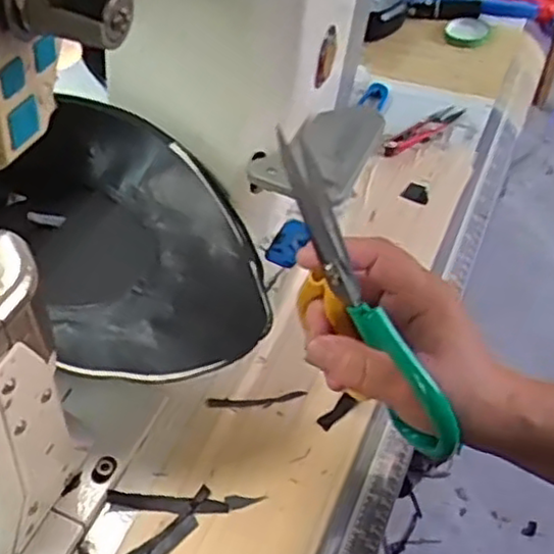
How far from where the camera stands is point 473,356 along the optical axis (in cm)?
35.5

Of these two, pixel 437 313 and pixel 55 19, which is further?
pixel 437 313

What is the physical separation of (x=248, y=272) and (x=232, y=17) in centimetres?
15.3

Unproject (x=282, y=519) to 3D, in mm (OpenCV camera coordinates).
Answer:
(3, 142, 417)

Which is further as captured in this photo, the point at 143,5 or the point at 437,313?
the point at 143,5

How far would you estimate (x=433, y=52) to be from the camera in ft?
2.519

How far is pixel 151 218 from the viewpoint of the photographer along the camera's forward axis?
46.2 cm

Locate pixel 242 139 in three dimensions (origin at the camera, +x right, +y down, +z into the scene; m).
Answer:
(-0.024, -0.095, 0.503)

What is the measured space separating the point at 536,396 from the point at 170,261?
224 millimetres

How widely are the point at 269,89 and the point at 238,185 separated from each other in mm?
75

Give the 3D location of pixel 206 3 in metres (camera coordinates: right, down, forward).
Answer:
(-0.041, -0.159, 0.429)

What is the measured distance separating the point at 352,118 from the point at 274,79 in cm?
7.9

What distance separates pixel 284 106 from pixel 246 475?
0.817 feet

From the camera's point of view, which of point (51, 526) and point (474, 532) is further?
point (474, 532)

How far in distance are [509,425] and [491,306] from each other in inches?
50.01

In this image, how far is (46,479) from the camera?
0.405 meters

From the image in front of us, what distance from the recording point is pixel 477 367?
35.5cm

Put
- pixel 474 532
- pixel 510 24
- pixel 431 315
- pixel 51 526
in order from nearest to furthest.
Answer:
pixel 431 315 → pixel 51 526 → pixel 510 24 → pixel 474 532

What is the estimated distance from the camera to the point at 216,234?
0.456m

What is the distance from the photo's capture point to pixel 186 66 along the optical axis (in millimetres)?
465

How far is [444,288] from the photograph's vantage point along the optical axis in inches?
13.87

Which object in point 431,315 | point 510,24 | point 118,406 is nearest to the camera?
point 431,315

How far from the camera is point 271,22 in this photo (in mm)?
440
